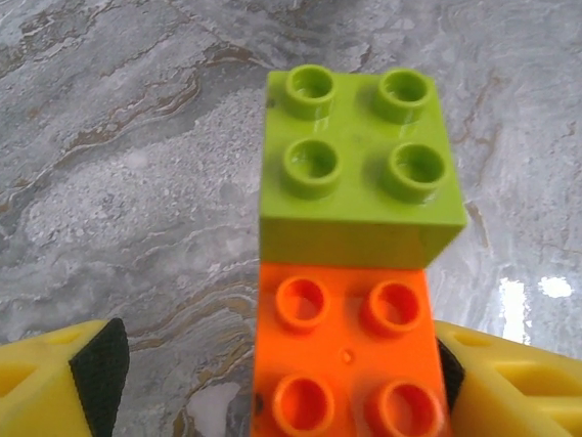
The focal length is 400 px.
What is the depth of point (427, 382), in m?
0.062
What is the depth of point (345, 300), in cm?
6.9
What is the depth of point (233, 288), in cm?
18.1
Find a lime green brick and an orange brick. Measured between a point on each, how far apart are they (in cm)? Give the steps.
Lime green brick: pixel (360, 186), depth ≈ 6.3 cm
Orange brick: pixel (349, 365), depth ≈ 6.3 cm
Offset across the image ≈ 2.8 cm
Depth offset = 6.3 - 6.3 = 0.0 cm
Straight-line distance = √(offset across the image² + depth offset²) = √(2.8² + 0.0²) = 2.8 cm
